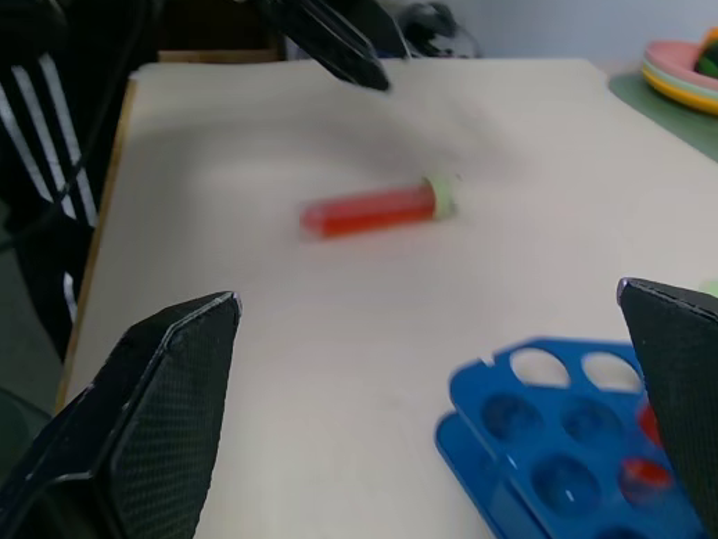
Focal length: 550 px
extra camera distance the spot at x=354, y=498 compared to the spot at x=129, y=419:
18.9 cm.
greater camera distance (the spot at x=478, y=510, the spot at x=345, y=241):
The spot at x=345, y=241.
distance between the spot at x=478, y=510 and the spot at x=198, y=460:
20.4 cm.
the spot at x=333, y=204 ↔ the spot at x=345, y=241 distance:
2.9 cm.
